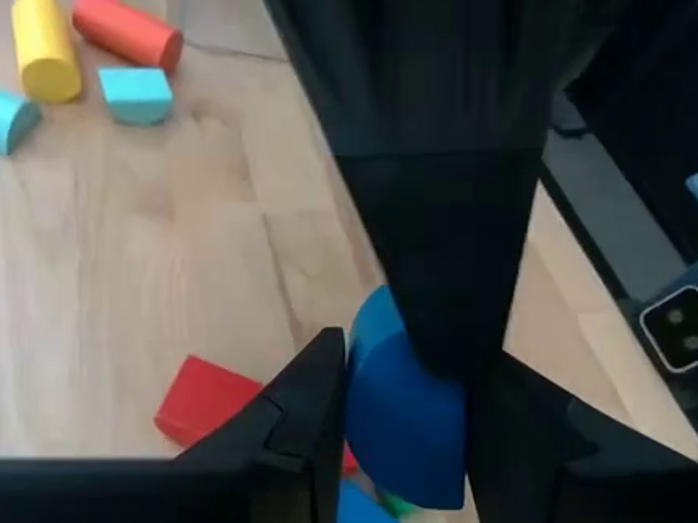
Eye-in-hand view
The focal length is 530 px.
Point column 514, row 7 lies at roughly 0.063 m from the camera.
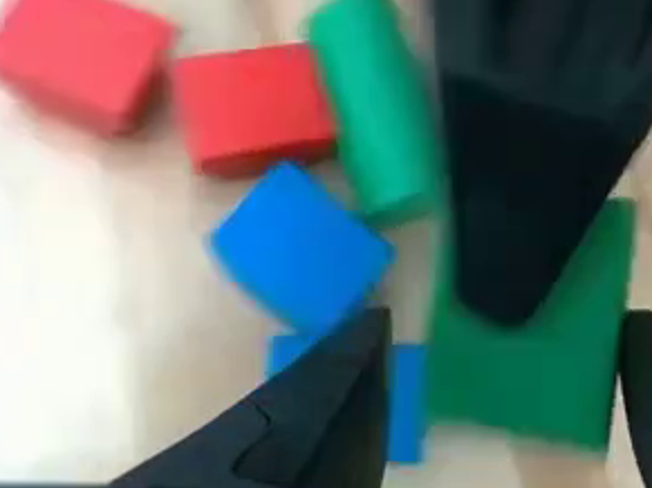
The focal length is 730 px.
Point column 104, row 204 lies at roughly 0.200 m from the camera.
